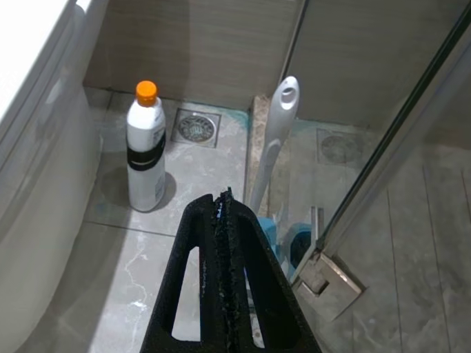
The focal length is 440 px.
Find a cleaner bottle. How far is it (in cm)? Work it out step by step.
Location: (145, 149)
Edges: (126, 146), (165, 146)
Size in pixels = 165 - 126 = 39 px
True size ≈ 6.3 cm
Depth = focal length · true size / size in pixels = 440 · 6.3 / 39 = 71.1 cm
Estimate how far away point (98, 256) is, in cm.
79.1
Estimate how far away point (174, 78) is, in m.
0.945
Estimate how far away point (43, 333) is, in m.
0.713
